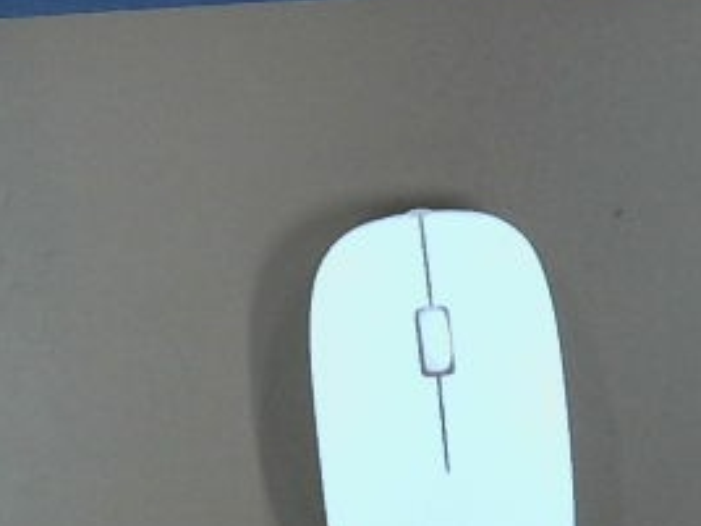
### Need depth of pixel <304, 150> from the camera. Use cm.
Looks like 28.3 centimetres.

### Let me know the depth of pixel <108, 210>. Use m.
Its depth is about 0.286 metres.

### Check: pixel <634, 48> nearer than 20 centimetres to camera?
No.

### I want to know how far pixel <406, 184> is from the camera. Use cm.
It's 28.5 centimetres away.

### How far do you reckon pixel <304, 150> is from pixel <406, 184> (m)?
It comes to 0.025 metres.

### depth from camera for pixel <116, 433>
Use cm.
Maybe 30.1 centimetres.

